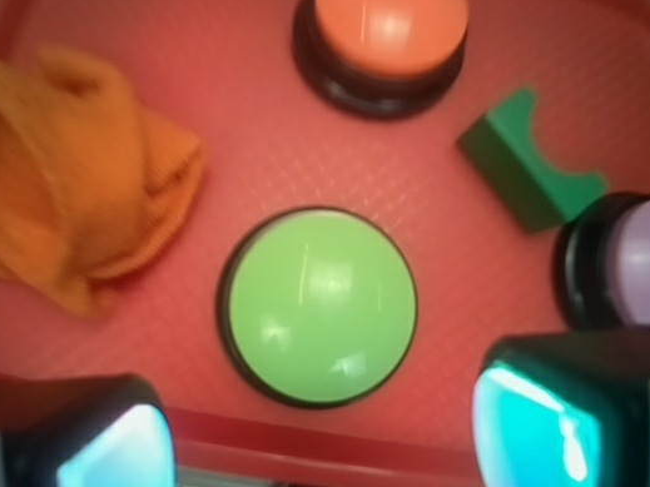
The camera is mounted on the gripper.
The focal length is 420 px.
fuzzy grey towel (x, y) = no fuzzy grey towel visible
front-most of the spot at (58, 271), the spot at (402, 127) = spot at (58, 271)
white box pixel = white box not visible
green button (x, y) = (318, 303)
